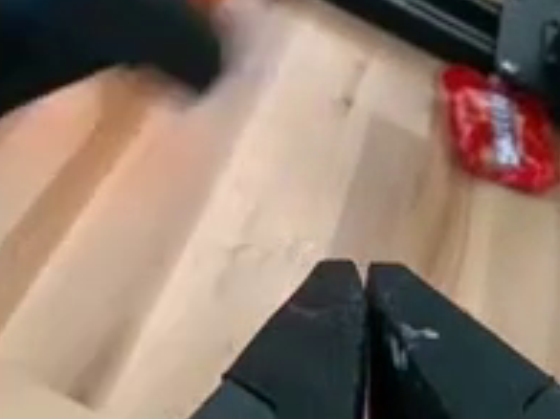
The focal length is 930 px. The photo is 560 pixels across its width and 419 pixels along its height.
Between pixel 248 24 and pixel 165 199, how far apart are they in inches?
6.25

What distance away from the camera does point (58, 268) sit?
35.6 cm

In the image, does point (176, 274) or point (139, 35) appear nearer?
point (139, 35)

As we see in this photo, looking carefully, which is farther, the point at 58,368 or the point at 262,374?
the point at 58,368

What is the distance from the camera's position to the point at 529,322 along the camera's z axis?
0.441m

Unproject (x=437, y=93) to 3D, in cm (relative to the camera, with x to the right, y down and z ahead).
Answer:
(9.3, -6.9, 54.9)

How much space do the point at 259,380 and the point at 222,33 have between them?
0.460 ft

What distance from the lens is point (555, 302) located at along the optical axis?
45.8 centimetres

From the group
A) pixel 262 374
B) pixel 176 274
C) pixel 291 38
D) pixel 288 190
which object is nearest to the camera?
pixel 262 374

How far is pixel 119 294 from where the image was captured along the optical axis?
359 mm

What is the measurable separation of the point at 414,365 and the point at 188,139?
36.3cm

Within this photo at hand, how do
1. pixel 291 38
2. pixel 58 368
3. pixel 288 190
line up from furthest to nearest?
pixel 291 38 → pixel 288 190 → pixel 58 368

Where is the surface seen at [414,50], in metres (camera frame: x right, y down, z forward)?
(0.084, -0.099, 0.573)

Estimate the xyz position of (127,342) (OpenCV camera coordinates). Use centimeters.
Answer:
(-5.6, 4.8, 34.5)

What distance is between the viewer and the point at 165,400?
0.336 metres

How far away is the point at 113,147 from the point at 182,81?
0.214m

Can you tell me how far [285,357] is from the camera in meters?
0.079

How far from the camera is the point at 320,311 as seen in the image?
0.293 feet

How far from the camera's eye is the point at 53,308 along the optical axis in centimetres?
34.3

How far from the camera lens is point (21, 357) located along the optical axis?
324 millimetres

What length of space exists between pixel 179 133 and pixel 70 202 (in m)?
0.075

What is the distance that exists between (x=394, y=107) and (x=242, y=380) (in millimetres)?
457
